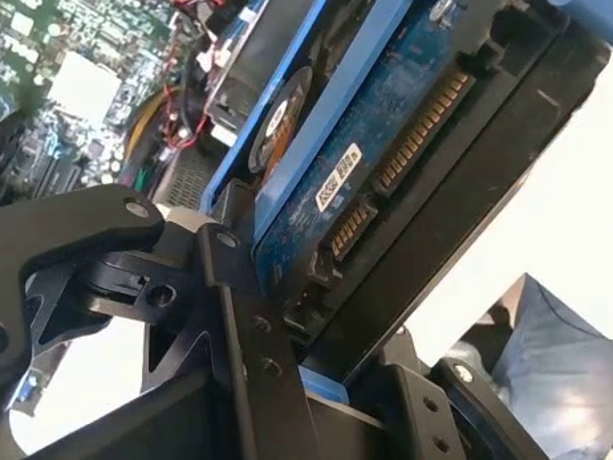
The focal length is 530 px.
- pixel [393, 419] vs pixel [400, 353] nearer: Pixel [393, 419].
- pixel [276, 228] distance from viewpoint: 13.0 cm.
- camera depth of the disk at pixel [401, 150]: 10.4 cm.
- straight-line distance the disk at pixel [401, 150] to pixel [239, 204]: 6.0 cm.
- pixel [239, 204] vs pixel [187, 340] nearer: Pixel [187, 340].
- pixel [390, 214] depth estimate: 10.3 cm.
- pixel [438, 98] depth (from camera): 9.9 cm.
